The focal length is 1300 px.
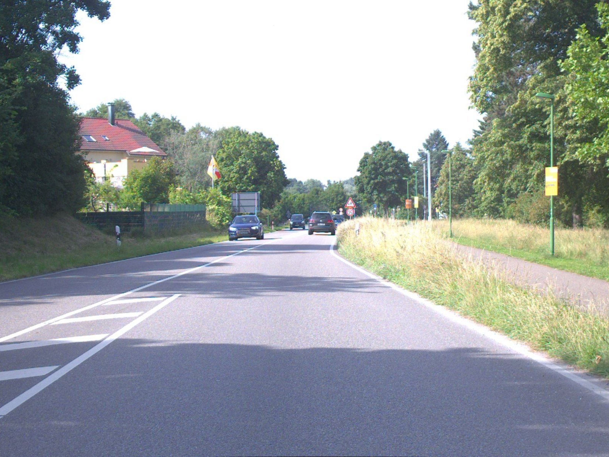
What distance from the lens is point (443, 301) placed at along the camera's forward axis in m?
21.7

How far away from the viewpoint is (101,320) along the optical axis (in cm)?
1757

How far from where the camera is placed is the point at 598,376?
40.1ft

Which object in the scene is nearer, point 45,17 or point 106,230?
point 45,17

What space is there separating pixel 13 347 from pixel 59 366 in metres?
1.95

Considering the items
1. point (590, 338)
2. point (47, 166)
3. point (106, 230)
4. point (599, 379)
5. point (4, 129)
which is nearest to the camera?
point (599, 379)

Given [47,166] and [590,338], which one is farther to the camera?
[47,166]

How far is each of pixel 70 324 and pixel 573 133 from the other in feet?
129

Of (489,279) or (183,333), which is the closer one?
(183,333)

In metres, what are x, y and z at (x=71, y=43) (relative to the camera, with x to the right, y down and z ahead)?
(-8.50, -6.70, 47.69)

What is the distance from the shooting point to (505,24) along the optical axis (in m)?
52.5

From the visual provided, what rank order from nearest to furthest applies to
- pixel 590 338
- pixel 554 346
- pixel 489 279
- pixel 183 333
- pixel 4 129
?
1. pixel 590 338
2. pixel 554 346
3. pixel 183 333
4. pixel 489 279
5. pixel 4 129

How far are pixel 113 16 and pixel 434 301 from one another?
30055 mm

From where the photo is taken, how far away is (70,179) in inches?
2100

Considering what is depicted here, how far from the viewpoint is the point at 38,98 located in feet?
156

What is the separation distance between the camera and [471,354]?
45.9 feet

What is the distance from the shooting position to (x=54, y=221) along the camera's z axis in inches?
2025

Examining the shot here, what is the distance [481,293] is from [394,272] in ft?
32.9

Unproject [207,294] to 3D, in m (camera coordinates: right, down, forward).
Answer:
(-1.66, 1.13, 22.42)

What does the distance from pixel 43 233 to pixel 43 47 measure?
671 centimetres

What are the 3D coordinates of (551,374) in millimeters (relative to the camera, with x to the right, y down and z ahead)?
(2333, 1369, 12307)

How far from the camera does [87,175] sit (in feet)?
177

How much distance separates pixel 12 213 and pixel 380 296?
27.1m
